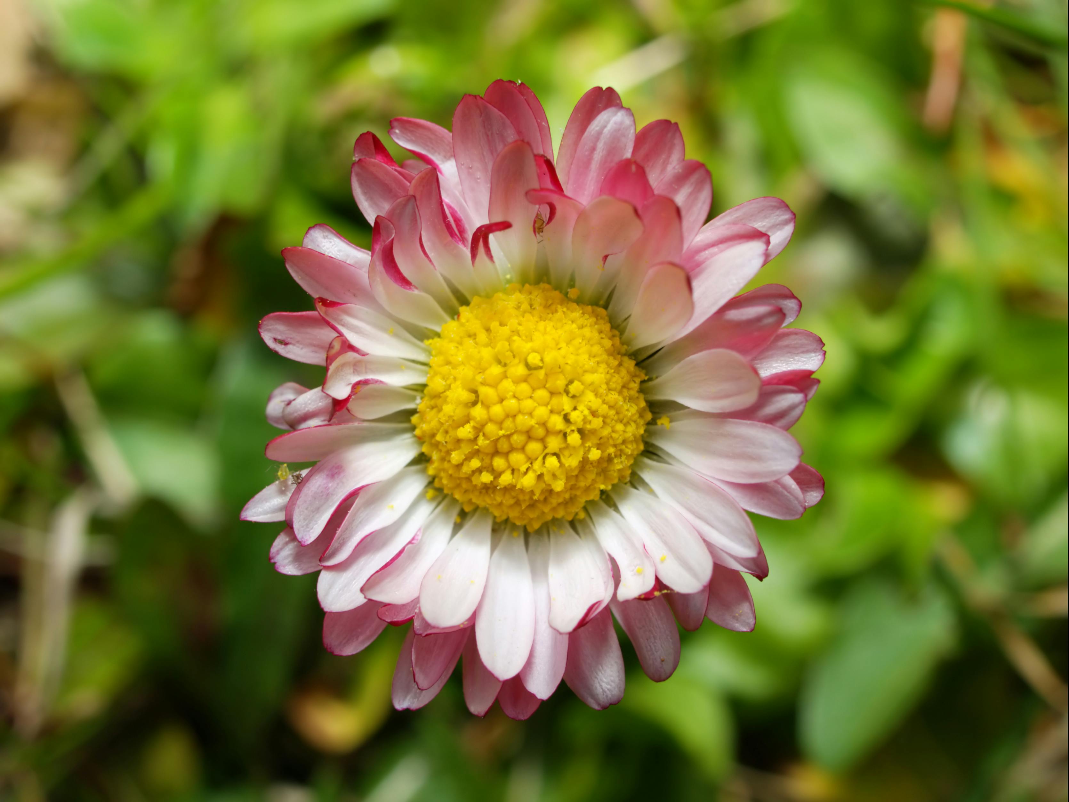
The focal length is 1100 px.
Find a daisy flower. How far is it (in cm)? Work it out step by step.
Position in the image: (537, 401)
Opposite edges: (477, 713), (597, 89)
Size in the image = sqrt((597 - 477)^2 + (713 - 89)^2) = 635 px
Physical size ≈ 2.5 cm
Depth = focal length * physical size / size in the image = 1100 * 2.5 / 635 = 4.3 cm
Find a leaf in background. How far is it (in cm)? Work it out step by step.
Position in the image: (871, 673)
Opposite edges: (814, 758), (929, 587)
Size in the image = sqrt((929 - 814)^2 + (758 - 587)^2) = 206 px
Physical size ≈ 1.1 cm
Depth = focal length * physical size / size in the image = 1100 * 1.1 / 206 = 5.9 cm
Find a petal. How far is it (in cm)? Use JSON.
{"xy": [543, 634], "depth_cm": 4.3}
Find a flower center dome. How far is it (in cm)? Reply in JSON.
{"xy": [530, 406], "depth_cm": 4.4}
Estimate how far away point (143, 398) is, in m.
0.07
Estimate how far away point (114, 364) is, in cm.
6.4
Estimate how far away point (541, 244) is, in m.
0.04
